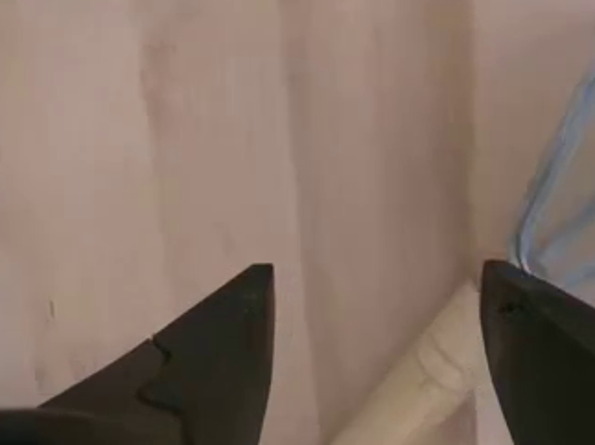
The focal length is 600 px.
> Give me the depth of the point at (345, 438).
About 17 cm.
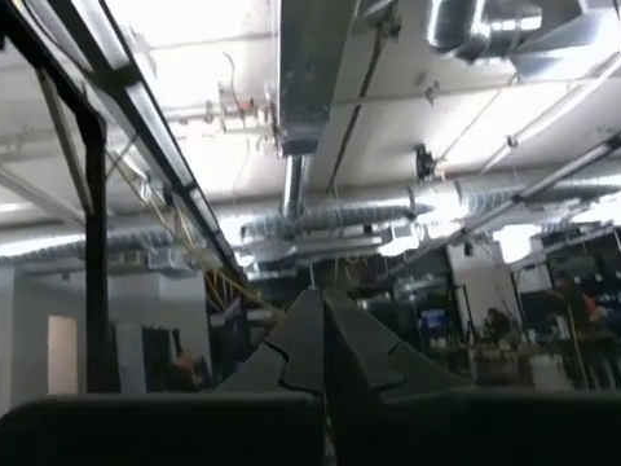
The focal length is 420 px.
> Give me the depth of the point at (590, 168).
About 453 cm.
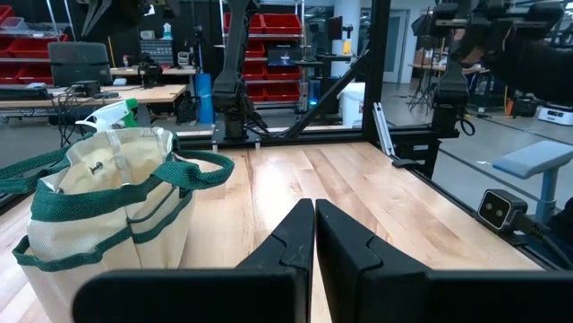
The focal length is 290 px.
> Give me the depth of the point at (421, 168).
About 66 cm.
